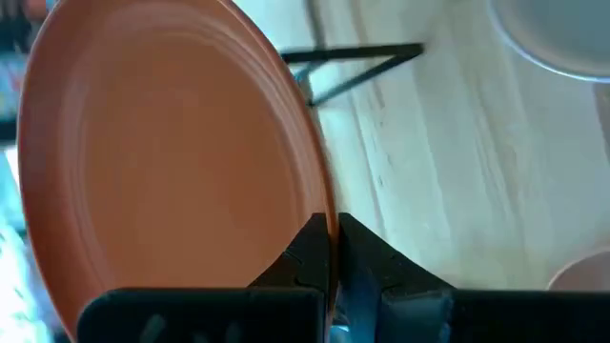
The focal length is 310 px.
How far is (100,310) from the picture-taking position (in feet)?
0.113

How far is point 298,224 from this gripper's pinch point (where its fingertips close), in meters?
0.018

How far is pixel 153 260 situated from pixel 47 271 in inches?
2.60

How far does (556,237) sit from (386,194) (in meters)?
0.175

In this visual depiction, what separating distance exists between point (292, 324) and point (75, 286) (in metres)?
0.194

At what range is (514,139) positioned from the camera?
267 mm

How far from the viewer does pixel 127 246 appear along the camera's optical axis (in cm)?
16.8

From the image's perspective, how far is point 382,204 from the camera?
39.8cm

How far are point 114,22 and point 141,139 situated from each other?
2.12 inches

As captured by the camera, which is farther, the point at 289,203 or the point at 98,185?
the point at 98,185

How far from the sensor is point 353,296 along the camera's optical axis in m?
0.080

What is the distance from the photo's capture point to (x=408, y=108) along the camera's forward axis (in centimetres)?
34.0

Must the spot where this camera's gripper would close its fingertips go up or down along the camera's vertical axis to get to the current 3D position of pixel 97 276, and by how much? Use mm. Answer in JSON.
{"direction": "down", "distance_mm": 40}

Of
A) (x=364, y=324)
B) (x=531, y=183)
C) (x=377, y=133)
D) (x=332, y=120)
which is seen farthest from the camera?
(x=332, y=120)

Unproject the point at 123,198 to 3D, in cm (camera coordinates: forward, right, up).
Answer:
(16.5, -9.9, -1.3)

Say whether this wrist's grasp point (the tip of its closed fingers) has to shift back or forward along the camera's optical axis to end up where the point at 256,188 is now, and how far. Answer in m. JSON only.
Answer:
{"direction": "forward", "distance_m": 0.020}

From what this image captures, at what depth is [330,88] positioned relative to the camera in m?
0.424

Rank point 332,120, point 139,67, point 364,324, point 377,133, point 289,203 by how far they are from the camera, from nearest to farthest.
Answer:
point 364,324 < point 289,203 < point 139,67 < point 377,133 < point 332,120

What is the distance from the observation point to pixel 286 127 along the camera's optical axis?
4.52 inches

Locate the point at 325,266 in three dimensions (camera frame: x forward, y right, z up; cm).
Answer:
(6.8, 0.4, -2.0)

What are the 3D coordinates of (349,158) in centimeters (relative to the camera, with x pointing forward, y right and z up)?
(42.7, 5.8, 2.1)

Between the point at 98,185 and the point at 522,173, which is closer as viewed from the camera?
the point at 98,185

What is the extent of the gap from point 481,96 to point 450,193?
0.102m

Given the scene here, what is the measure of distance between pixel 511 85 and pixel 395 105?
0.387ft

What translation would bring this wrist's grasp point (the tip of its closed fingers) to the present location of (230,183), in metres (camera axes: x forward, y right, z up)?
(0.027, -0.044, 0.015)

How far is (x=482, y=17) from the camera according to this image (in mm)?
265

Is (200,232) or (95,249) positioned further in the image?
(95,249)
